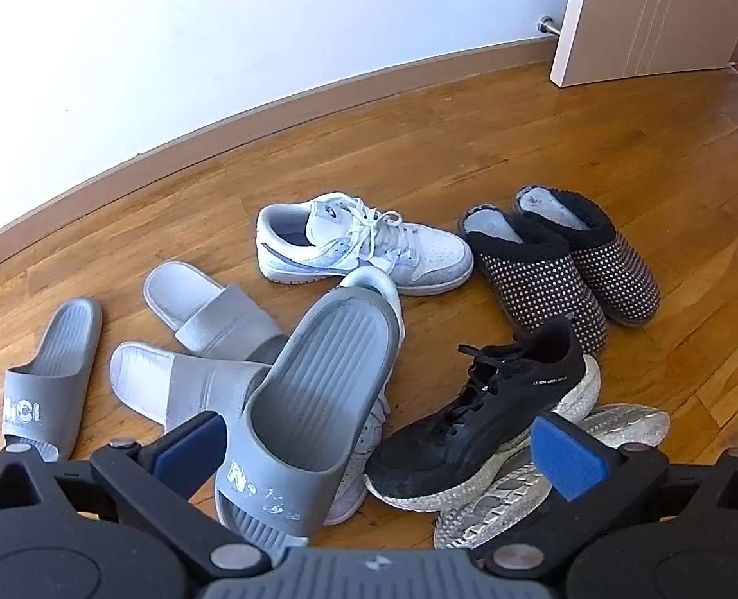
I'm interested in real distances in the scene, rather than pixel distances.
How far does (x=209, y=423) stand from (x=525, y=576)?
3.62 inches

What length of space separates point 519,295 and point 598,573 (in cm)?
49.9

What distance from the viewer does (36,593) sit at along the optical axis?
0.041m

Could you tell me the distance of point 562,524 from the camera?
0.208 ft

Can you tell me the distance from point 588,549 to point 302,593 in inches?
1.56

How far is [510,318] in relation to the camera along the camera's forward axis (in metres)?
0.537

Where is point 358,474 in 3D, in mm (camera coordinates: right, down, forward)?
(-10, 160, 419)

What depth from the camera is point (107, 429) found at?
0.465 meters

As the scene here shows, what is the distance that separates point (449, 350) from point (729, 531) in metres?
0.482

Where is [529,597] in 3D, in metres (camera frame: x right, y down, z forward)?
(0.019, 0.036, 0.048)

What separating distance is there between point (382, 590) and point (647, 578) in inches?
1.37

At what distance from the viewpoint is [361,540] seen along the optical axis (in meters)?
0.415

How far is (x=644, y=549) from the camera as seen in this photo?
0.052 meters

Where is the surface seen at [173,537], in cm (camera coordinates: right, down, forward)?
(-3.0, 3.5, 6.1)

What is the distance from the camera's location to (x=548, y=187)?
0.673 metres

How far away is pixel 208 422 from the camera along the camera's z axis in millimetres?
120

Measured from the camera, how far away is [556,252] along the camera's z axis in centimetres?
52.8

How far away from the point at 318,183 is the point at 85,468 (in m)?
0.629
